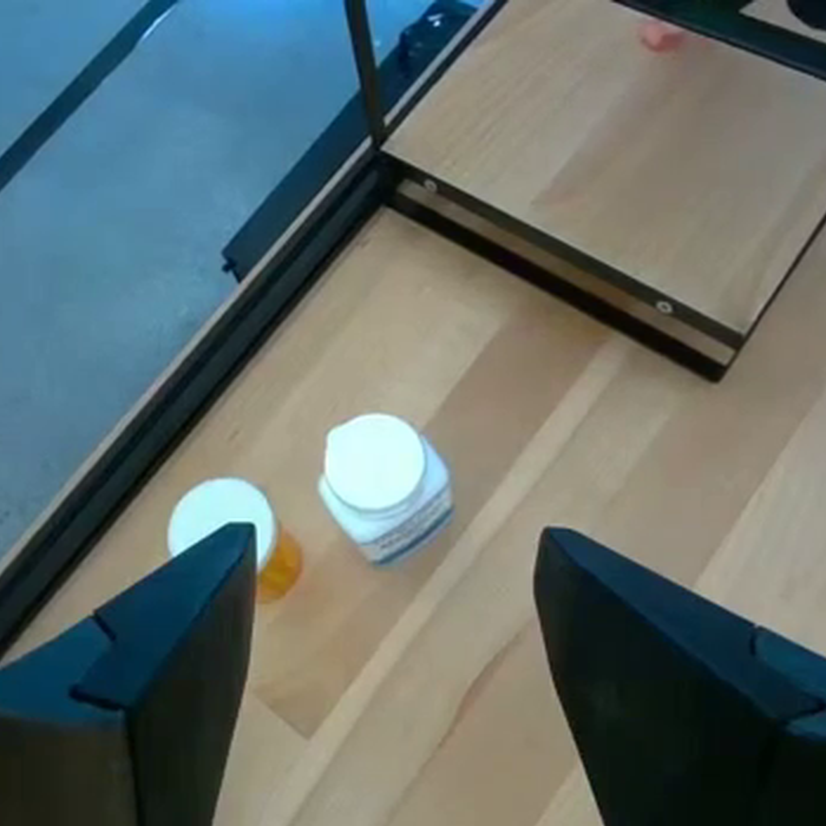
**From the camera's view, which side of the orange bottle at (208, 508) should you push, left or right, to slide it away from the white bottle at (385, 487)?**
right

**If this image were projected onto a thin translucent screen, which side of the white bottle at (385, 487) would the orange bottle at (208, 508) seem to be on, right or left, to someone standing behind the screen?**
right

